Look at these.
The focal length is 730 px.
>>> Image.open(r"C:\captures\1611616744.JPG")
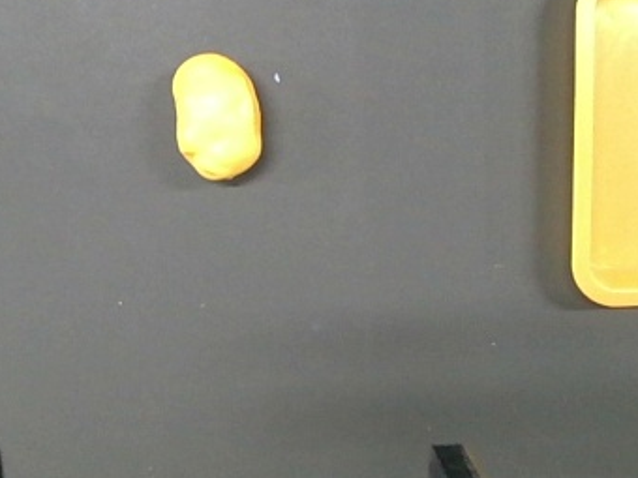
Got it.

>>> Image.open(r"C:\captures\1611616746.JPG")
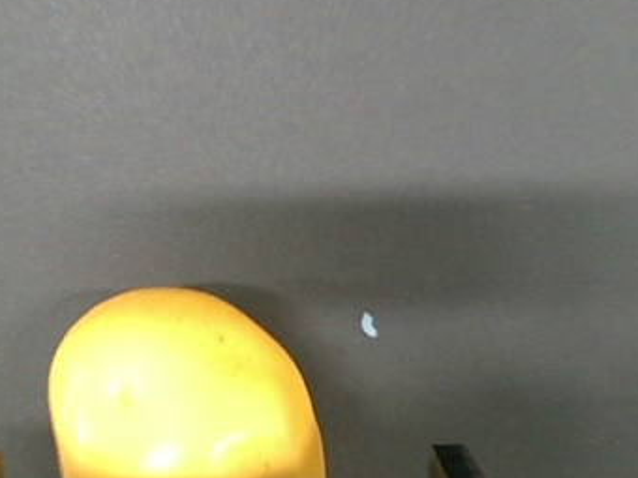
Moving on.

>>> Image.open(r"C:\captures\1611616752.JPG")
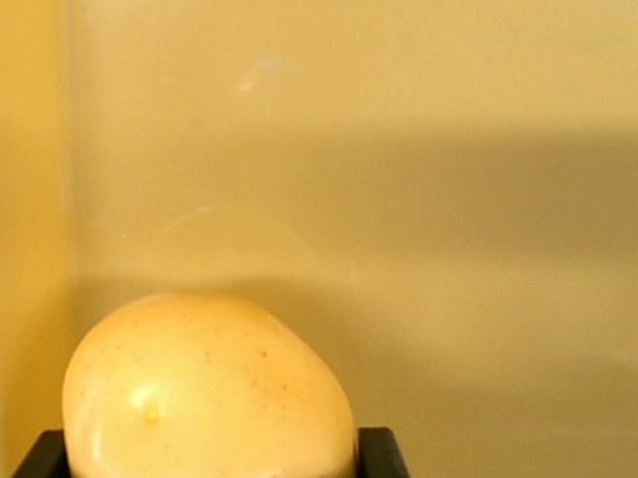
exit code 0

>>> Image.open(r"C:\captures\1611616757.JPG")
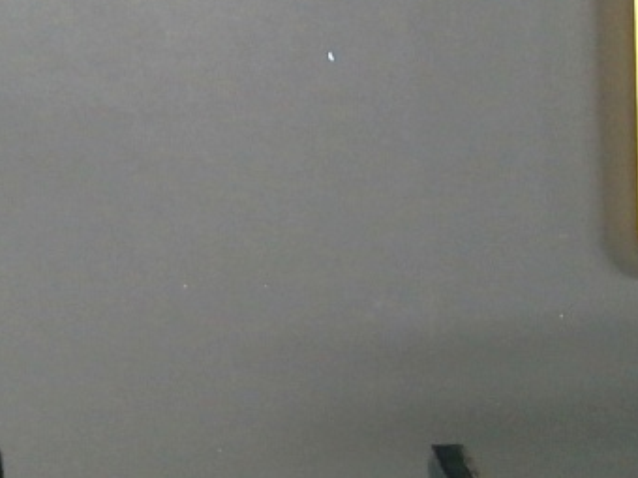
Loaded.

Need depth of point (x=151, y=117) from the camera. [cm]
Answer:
57.9
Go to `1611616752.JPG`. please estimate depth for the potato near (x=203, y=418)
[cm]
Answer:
13.3
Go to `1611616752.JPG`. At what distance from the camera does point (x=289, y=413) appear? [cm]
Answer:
13.9
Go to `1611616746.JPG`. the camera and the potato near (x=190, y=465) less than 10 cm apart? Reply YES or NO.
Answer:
NO
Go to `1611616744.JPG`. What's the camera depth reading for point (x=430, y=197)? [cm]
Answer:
59.0
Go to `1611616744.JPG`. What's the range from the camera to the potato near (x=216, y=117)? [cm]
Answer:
52.0
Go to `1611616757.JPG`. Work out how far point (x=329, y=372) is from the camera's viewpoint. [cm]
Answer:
61.1
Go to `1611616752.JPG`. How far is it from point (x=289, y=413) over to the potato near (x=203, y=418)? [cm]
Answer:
1.7
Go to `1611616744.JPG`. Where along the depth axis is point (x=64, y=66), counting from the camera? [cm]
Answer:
55.3
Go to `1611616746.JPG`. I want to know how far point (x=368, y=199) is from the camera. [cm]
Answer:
18.9
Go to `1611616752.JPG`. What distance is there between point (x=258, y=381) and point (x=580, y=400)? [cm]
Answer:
9.8
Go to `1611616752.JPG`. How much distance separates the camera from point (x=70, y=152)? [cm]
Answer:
17.0
